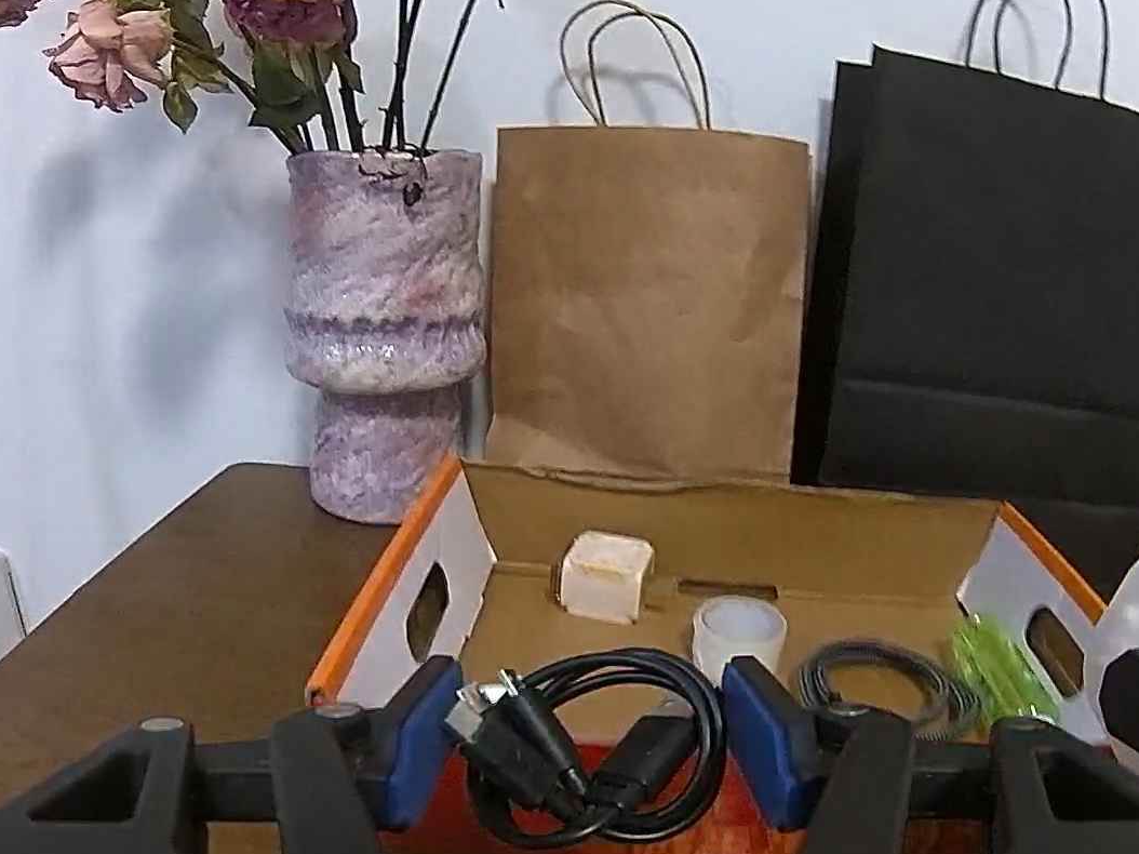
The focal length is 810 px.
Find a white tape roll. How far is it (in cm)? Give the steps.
Position in the image: (738, 637)
Edges: (691, 641), (785, 641)
Apparent span = 785 - 691 = 94 px
Actual span ≈ 4.6 cm
Depth = focal length · actual span / apparent span = 810 · 4.6 / 94 = 39.6 cm
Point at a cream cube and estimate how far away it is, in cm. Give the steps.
Position in the image: (606, 574)
Edges: (593, 619), (612, 534)
Apparent span = √((612 - 593)² + (619 - 534)²) = 87 px
Actual span ≈ 4.9 cm
Depth = focal length · actual span / apparent span = 810 · 4.9 / 87 = 45.6 cm
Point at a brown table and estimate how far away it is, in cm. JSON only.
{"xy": [169, 599], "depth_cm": 41.1}
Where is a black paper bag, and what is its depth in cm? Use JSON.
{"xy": [1012, 285], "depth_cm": 43.0}
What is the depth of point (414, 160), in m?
0.426
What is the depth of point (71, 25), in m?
0.313
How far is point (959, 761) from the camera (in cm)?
9.7
